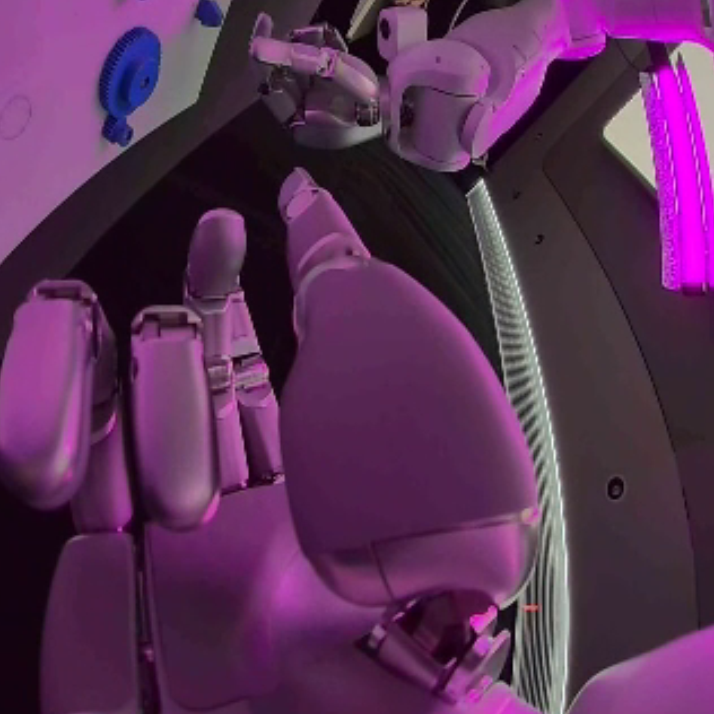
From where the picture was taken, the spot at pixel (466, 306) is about 5.7 feet away.
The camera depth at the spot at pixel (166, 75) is 0.6 feet.
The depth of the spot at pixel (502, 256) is 6.9 feet.
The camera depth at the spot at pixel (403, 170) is 6.0 feet.
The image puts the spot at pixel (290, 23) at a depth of 1.4 feet.
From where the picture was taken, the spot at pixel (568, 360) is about 4.7 feet away.
